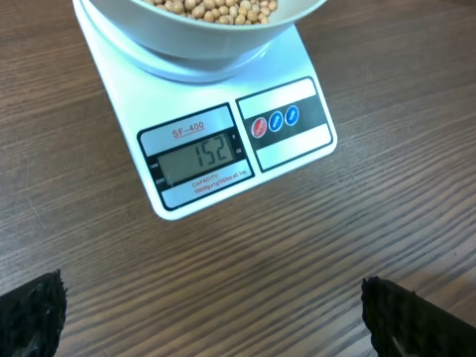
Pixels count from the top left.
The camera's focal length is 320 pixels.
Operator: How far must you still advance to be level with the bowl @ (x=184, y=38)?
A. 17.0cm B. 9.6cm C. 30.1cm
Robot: B
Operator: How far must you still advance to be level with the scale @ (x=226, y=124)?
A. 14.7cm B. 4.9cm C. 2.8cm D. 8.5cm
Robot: A
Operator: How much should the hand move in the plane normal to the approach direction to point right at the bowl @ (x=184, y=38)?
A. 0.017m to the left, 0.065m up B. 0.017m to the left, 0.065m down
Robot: A
